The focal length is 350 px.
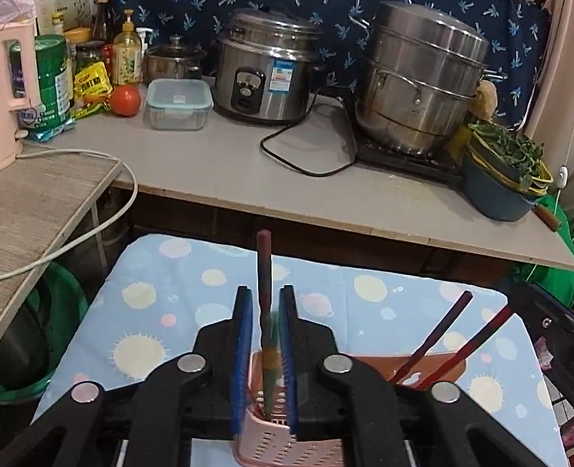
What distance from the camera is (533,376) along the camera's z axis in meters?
0.42

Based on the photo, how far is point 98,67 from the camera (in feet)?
2.34

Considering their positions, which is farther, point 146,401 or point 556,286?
point 556,286

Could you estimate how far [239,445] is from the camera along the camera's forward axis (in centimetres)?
28.7

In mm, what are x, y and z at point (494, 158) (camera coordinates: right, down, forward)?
(445, -150, 638)

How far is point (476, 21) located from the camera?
2.701ft

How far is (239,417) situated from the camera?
2.63 inches

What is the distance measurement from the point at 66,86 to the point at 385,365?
746 millimetres

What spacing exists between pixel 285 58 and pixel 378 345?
0.60m

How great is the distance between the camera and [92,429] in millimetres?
52

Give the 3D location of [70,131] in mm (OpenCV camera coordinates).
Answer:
(-472, -216, 633)

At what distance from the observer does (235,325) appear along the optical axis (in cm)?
9.8

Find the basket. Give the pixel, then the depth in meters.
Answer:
[291,453], 0.253 meters

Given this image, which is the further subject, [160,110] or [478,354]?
[160,110]

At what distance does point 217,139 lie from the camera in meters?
0.72

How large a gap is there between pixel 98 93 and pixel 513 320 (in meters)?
1.03

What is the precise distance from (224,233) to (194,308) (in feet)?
1.03

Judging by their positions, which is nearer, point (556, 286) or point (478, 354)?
point (478, 354)
